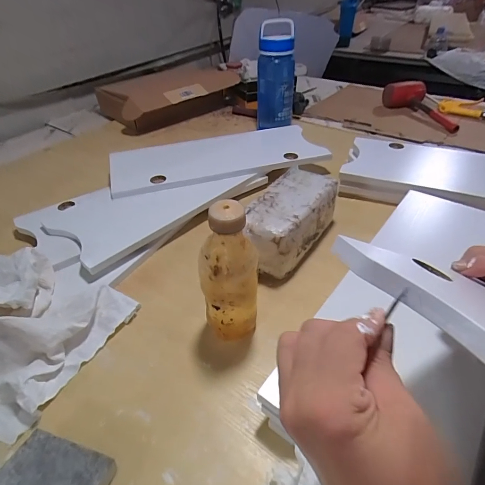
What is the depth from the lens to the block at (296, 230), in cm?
58.9
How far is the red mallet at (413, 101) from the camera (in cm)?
112.1
